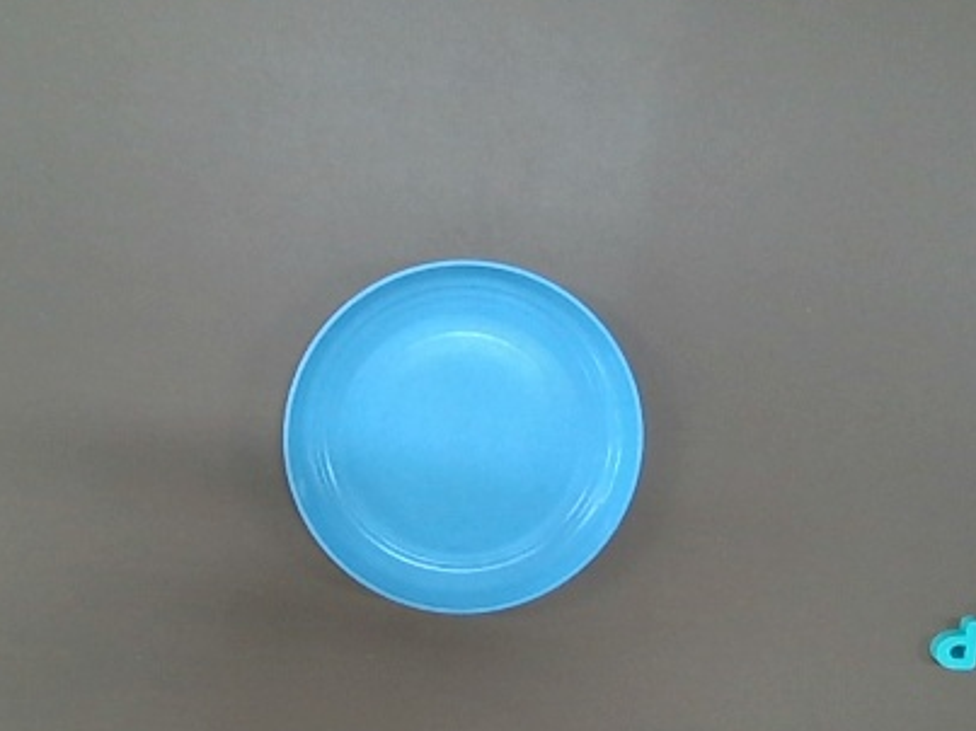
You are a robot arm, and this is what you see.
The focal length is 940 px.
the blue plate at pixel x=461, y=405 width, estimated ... 8 inches.
